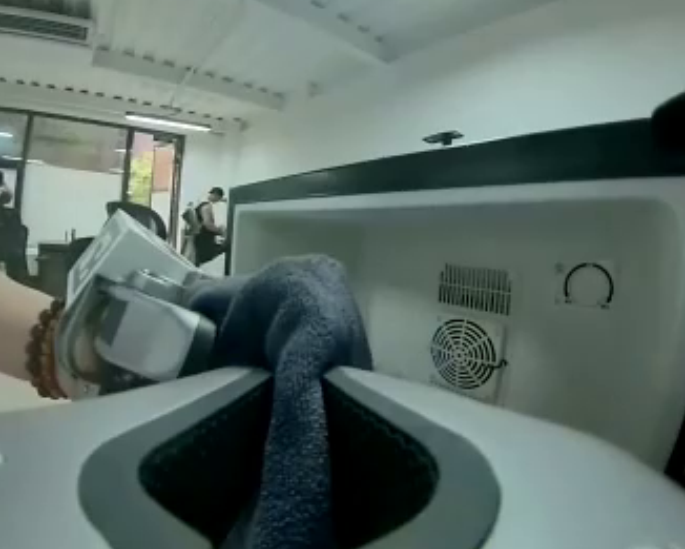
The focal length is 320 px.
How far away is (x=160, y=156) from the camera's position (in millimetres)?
3716

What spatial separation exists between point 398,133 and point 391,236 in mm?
2425

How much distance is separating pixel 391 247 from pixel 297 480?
0.373 metres

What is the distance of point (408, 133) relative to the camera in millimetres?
2457

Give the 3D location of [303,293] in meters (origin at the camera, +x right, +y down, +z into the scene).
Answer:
(-0.013, 0.007, 0.108)

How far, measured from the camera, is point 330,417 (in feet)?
0.326

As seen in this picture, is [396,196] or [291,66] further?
[291,66]

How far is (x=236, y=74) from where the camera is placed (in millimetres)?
3097

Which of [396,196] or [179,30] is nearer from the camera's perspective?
[396,196]

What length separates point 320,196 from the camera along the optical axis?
22.3cm

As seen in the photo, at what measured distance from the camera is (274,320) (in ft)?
0.357

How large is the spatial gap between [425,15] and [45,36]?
315.9 cm

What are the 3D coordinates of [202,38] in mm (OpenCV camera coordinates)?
(-1308, -2227, 2308)

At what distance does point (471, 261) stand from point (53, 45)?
333.7 cm

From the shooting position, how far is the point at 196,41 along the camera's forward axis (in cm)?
232.4

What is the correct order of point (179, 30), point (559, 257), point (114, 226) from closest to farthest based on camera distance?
1. point (114, 226)
2. point (559, 257)
3. point (179, 30)

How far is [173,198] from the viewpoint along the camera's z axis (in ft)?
12.879

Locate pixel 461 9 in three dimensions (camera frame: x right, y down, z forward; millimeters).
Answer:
(982, -1944, 1852)

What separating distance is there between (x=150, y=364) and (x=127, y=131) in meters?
4.851

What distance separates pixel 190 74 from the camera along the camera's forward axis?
2.869 metres

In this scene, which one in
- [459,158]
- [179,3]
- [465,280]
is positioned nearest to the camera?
[459,158]

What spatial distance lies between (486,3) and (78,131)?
4.911 m

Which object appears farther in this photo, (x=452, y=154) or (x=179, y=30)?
(x=179, y=30)
